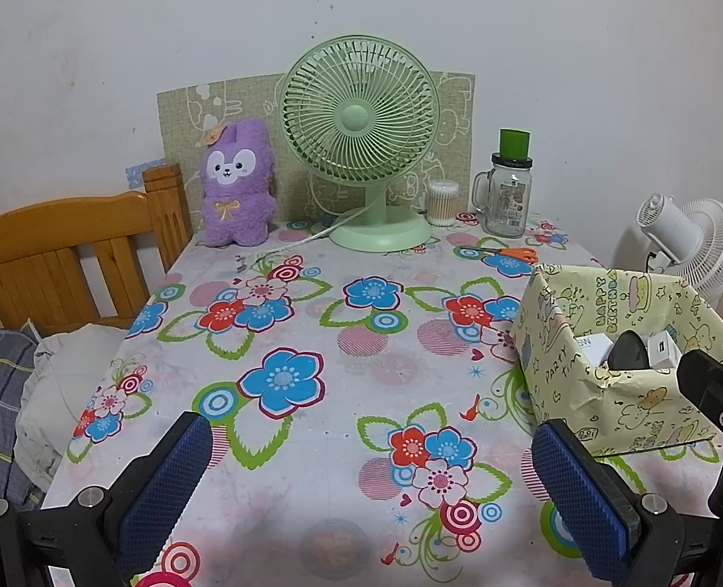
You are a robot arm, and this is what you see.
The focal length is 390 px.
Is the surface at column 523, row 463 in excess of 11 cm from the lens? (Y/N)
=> Y
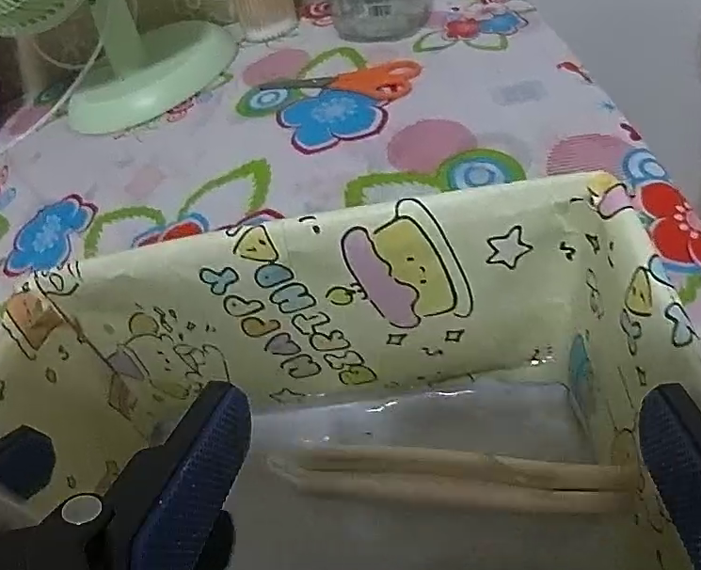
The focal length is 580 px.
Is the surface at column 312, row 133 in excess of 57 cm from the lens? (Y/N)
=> N
